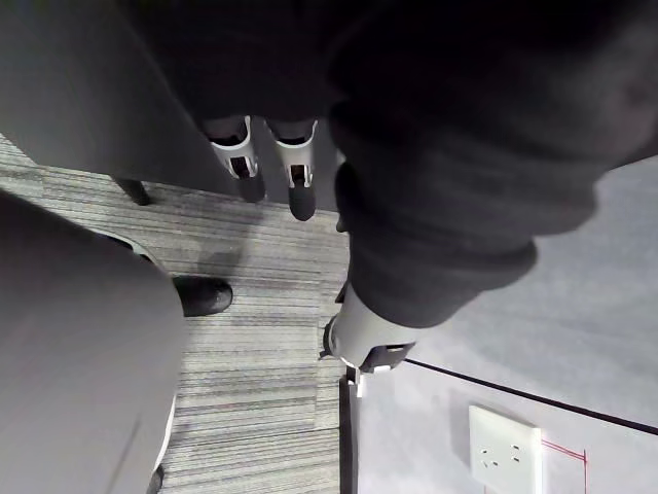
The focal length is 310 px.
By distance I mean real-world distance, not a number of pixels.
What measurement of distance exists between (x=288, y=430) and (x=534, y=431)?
475mm

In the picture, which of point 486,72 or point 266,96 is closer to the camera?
point 486,72

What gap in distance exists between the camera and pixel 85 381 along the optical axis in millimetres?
102

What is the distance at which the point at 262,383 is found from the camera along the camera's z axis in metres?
0.634

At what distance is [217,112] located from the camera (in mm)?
86

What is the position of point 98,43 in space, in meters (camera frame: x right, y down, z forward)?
(-0.142, -0.128, 0.183)

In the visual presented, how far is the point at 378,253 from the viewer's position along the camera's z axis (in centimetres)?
7.3

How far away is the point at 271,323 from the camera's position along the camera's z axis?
0.647 meters

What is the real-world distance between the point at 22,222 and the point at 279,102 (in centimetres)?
8.2

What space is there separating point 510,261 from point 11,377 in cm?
12.5

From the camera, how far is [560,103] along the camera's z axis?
1.73 inches

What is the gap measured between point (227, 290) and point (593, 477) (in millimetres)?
557

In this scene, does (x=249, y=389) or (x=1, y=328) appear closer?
(x=1, y=328)

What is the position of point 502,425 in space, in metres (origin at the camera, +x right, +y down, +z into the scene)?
(0.194, 0.196, 0.368)

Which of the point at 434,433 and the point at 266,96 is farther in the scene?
the point at 434,433

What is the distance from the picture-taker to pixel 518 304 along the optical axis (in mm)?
360

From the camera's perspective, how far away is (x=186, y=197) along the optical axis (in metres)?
0.593

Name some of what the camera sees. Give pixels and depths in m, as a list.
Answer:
- white socket (504, 450): 0.364 m
